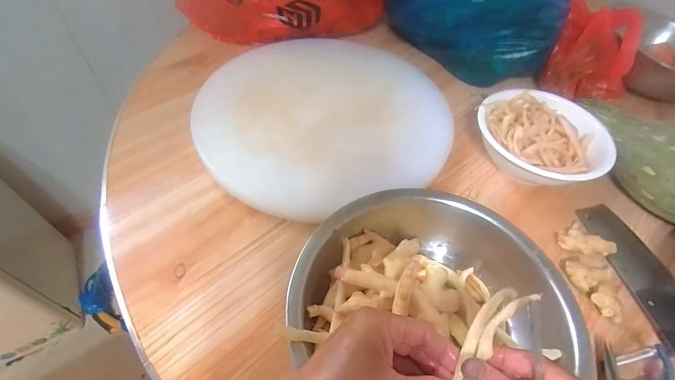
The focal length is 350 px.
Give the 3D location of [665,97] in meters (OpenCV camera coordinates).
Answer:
(0.563, -0.158, 0.604)

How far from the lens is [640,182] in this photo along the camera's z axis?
492mm

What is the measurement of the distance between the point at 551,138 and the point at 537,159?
0.160ft

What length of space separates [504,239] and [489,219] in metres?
0.026

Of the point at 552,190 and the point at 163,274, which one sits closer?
the point at 163,274

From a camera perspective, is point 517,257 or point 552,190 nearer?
point 517,257

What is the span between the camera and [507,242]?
396 mm

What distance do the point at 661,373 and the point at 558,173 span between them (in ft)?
0.816

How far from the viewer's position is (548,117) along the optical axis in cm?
54.9

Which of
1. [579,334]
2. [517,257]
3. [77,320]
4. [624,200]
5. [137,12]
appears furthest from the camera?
[77,320]

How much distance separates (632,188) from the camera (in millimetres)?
503

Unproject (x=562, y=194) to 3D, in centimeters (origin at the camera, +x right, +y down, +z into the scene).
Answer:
(34.0, 0.7, 53.2)

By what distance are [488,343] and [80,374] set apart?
4.246 feet

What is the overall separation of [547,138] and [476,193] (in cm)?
13.0

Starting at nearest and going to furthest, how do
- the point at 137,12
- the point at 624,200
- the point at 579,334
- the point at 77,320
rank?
the point at 579,334 < the point at 624,200 < the point at 137,12 < the point at 77,320

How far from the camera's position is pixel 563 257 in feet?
1.521

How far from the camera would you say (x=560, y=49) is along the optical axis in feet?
2.091

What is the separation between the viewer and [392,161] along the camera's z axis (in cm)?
53.9

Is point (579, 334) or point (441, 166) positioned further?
point (441, 166)

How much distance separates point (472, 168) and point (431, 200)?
17.2cm

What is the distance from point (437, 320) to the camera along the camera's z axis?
1.113 feet

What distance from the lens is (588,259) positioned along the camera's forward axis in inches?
18.23

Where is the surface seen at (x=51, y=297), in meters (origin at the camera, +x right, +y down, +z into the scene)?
(-0.904, 0.338, 1.112)
